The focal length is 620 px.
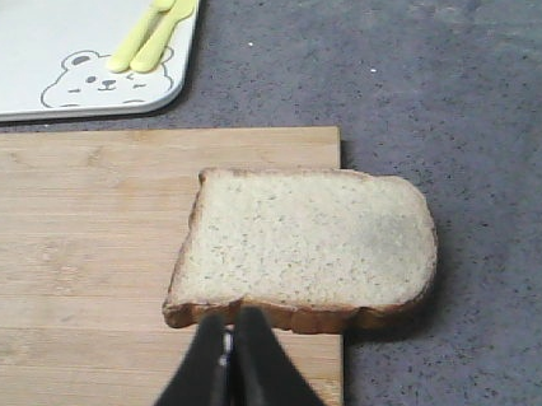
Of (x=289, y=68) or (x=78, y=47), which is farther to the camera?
(x=78, y=47)

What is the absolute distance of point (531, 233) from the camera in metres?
0.375

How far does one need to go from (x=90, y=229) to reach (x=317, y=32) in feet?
0.961

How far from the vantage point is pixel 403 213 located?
0.350 metres

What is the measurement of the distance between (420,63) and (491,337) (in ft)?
0.853

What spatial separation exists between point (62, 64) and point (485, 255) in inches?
15.62

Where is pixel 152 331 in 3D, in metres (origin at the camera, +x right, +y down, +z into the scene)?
(-0.062, 0.067, 0.327)

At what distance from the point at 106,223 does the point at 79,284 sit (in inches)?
1.90

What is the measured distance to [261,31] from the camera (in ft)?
1.895

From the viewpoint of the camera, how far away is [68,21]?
62.0 centimetres

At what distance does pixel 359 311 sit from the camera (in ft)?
1.018

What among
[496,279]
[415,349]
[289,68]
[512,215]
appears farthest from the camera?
[289,68]

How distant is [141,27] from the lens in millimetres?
577

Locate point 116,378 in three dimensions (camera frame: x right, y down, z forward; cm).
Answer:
(-7.6, 8.7, 30.8)

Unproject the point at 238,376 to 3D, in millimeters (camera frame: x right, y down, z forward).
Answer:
(-5, 25, 91)

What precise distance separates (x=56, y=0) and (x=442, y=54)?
404 mm

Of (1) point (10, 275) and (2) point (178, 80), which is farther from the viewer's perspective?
(2) point (178, 80)

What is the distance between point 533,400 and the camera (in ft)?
0.995

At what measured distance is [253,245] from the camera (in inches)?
13.51

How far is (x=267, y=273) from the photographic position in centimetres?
32.9

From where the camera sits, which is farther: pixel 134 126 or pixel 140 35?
pixel 140 35

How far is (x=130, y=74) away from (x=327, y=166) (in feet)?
0.726

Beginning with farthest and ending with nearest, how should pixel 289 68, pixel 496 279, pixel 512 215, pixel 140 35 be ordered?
pixel 140 35
pixel 289 68
pixel 512 215
pixel 496 279
